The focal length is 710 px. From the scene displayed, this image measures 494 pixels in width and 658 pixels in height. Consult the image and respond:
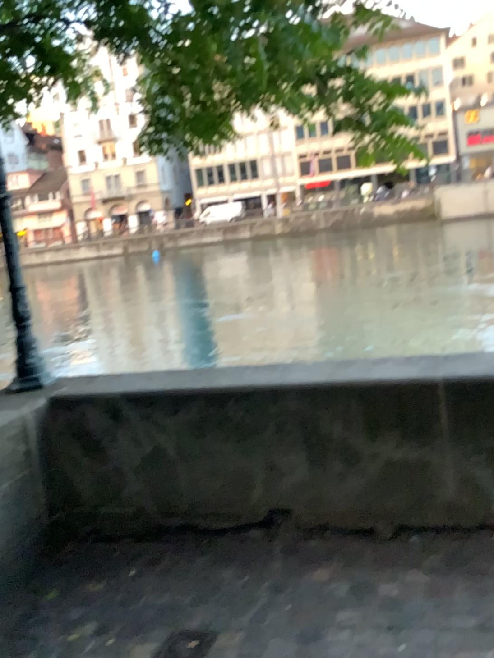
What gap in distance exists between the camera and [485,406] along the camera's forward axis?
3074mm

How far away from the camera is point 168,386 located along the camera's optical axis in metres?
3.60

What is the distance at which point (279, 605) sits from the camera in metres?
2.88

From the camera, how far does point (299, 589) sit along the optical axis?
2.97 m

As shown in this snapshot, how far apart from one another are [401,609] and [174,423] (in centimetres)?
137

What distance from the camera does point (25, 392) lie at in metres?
3.68

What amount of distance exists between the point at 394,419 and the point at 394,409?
0.05 metres

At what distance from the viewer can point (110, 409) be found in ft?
11.9

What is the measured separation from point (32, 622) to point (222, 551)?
87cm

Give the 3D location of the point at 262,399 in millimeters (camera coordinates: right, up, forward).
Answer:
(72, -331, 3382)

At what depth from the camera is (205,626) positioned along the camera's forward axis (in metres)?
2.82

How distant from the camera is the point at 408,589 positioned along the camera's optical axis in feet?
9.35

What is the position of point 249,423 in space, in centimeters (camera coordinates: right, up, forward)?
(1, -45, 344)

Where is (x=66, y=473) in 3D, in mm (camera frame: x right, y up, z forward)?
(-929, -746, 3715)

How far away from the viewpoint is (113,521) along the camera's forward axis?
3704 mm
